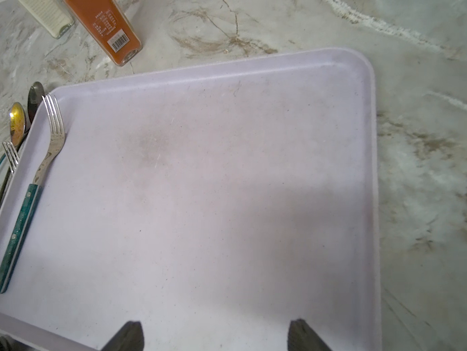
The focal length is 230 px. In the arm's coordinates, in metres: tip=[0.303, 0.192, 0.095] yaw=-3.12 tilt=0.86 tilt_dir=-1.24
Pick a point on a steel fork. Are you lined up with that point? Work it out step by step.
Steel fork: pixel (10, 155)
Going straight down, the gripper lands at: (253, 314)
Error right in the picture ≈ -0.319 m
Error up in the picture ≈ 0.172 m
Picture right, in the arm's axes = (cos(yaw), sin(yaw)) = (cos(-3.12), sin(-3.12)) = (-1.000, -0.022)
Picture up, in the arm's axes = (-sin(yaw), cos(yaw)) = (0.022, -1.000)
Move = error right × picture right + error up × picture up = -0.319 × (-1.000, -0.022) + 0.172 × (0.022, -1.000) = (0.323, -0.165) m
Target = tip + move = (0.303, 0.192) + (0.323, -0.165) = (0.626, 0.027) m
Length of the move = √(0.323² + (-0.165)²) = 0.363 m
Lined up (within 0.02 m)? 0.363 ≥ 0.02, so no
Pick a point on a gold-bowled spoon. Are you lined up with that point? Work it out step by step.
Gold-bowled spoon: pixel (17, 120)
Going straight down, the gripper lands at: (253, 314)
Error right in the picture ≈ -0.304 m
Error up in the picture ≈ 0.213 m
Picture right, in the arm's axes = (cos(yaw), sin(yaw)) = (cos(-3.12), sin(-3.12)) = (-1.000, -0.022)
Picture up, in the arm's axes = (-sin(yaw), cos(yaw)) = (0.022, -1.000)
Move = error right × picture right + error up × picture up = -0.304 × (-1.000, -0.022) + 0.213 × (0.022, -1.000) = (0.309, -0.206) m
Target = tip + move = (0.303, 0.192) + (0.309, -0.206) = (0.612, -0.014) m
Length of the move = √(0.309² + (-0.206)²) = 0.371 m
Lined up (within 0.02 m)? 0.371 ≥ 0.02, so no
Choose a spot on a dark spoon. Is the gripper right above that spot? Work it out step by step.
Dark spoon: pixel (35, 95)
Going straight down, the gripper lands at: (253, 314)
Error right in the picture ≈ -0.277 m
Error up in the picture ≈ 0.242 m
Picture right, in the arm's axes = (cos(yaw), sin(yaw)) = (cos(-3.12), sin(-3.12)) = (-1.000, -0.022)
Picture up, in the arm's axes = (-sin(yaw), cos(yaw)) = (0.022, -1.000)
Move = error right × picture right + error up × picture up = -0.277 × (-1.000, -0.022) + 0.242 × (0.022, -1.000) = (0.282, -0.236) m
Target = tip + move = (0.303, 0.192) + (0.282, -0.236) = (0.585, -0.044) m
Length of the move = √(0.282² + (-0.236)²) = 0.368 m
Lined up (within 0.02 m)? 0.368 ≥ 0.02, so no
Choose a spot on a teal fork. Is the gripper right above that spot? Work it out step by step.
Teal fork: pixel (34, 196)
Going straight down, the gripper lands at: (253, 314)
Error right in the picture ≈ -0.247 m
Error up in the picture ≈ 0.108 m
Picture right, in the arm's axes = (cos(yaw), sin(yaw)) = (cos(-3.12), sin(-3.12)) = (-1.000, -0.022)
Picture up, in the arm's axes = (-sin(yaw), cos(yaw)) = (0.022, -1.000)
Move = error right × picture right + error up × picture up = -0.247 × (-1.000, -0.022) + 0.108 × (0.022, -1.000) = (0.249, -0.103) m
Target = tip + move = (0.303, 0.192) + (0.249, -0.103) = (0.552, 0.089) m
Length of the move = √(0.249² + (-0.103)²) = 0.269 m
Lined up (within 0.02 m)? 0.269 ≥ 0.02, so no
